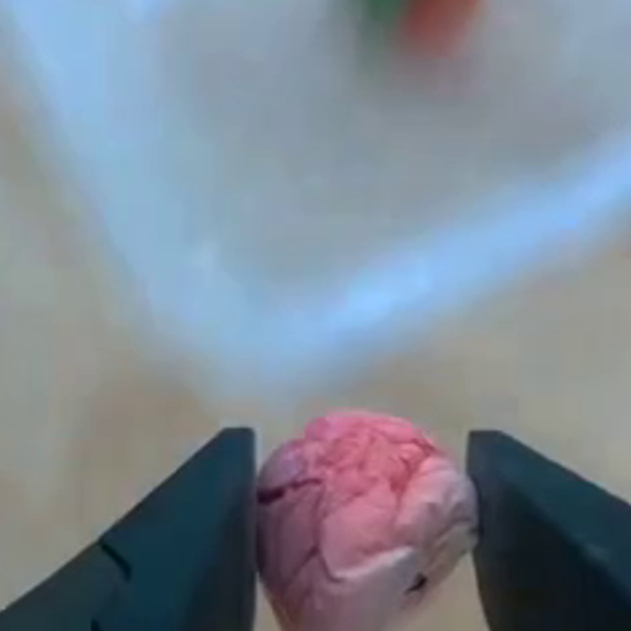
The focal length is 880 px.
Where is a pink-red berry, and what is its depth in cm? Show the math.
Pixel: (362, 538)
Edge pixels: (267, 599), (438, 445)
Size in the image = √((438 − 267)² + (599 − 445)²) = 230 px
Real size ≈ 2.5 cm
Depth = focal length × real size ÷ size in the image = 880 × 2.5 ÷ 230 = 9.6 cm
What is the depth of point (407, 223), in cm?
21.3
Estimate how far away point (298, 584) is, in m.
0.092
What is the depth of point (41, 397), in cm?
21.0
